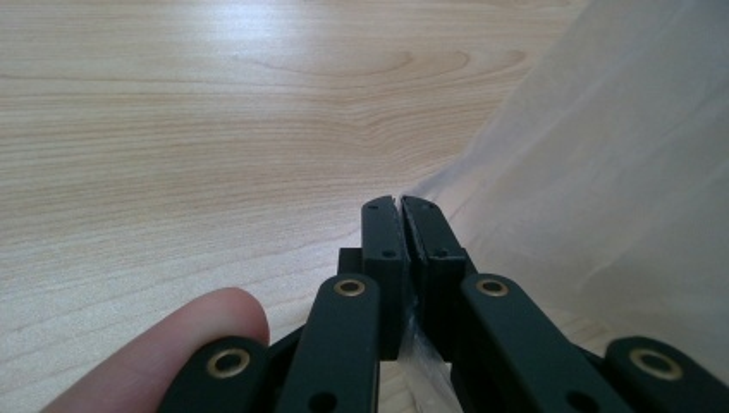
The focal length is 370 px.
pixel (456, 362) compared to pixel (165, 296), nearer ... pixel (456, 362)
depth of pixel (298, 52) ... 0.189 m
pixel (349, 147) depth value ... 0.170 m
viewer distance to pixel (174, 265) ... 0.124 m
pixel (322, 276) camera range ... 0.138 m
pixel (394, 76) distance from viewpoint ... 0.201 m
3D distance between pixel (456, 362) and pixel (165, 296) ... 0.093 m
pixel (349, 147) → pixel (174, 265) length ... 0.087 m
